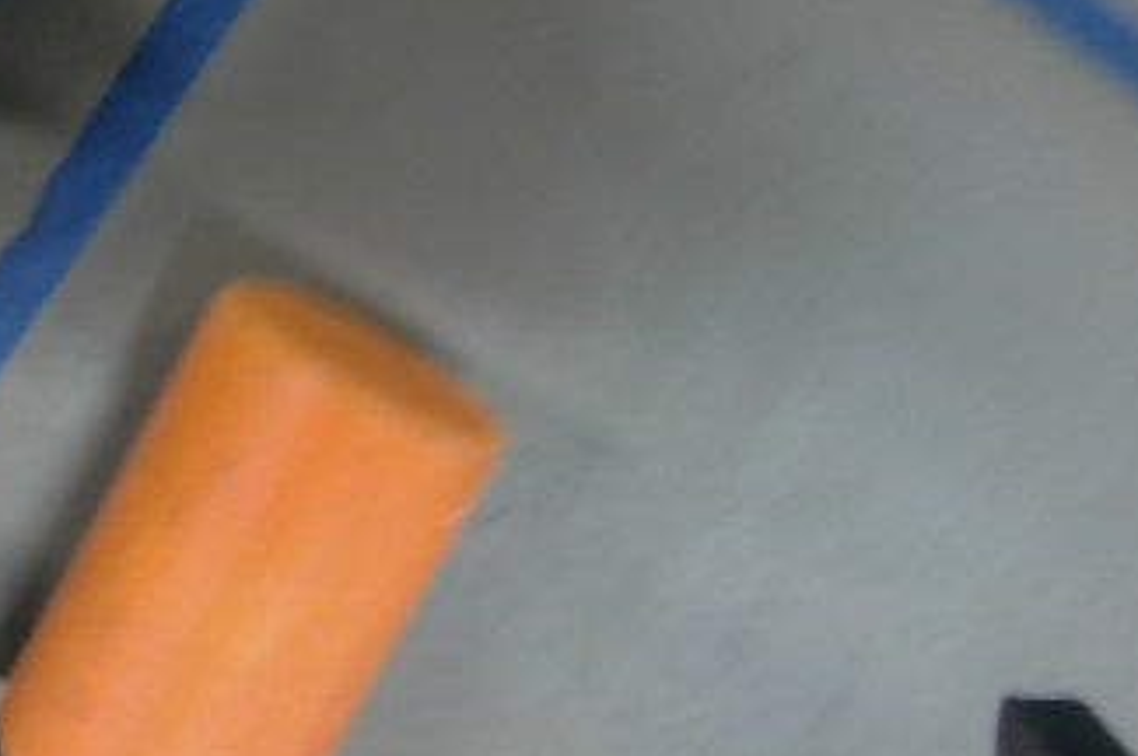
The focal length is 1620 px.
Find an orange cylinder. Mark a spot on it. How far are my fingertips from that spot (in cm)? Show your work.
Where the fingertips would meet: at (485, 746), depth ~ 16.0 cm
Orange cylinder: at (306, 470), depth ~ 21.4 cm
Ahead = object depth - fingertip depth = 21.4 - 16.0 = 5.4 cm
Right of the fingertips ~ -1.9 cm
Down from the fingertips ~ -1.7 cm
Straight-line distance = sqrt(ahead**2 + right**2 + down**2) = sqrt(5.4**2 + (-1.9)**2 + (-1.7)**2) = 6.0 cm
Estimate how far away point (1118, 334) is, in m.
0.268
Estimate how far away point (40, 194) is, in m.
0.249
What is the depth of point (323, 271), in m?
0.254
